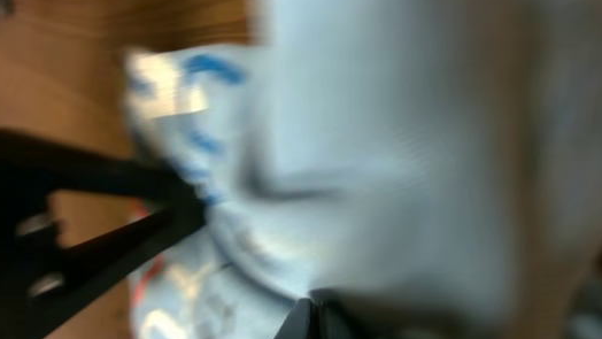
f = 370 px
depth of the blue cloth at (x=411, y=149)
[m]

about 0.084 m

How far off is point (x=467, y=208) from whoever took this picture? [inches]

about 3.2 in

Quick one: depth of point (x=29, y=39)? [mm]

about 303 mm

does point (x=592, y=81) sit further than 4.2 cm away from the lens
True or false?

true

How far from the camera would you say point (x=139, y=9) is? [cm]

about 18.9 cm

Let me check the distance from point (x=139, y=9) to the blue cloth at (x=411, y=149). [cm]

about 16.6 cm

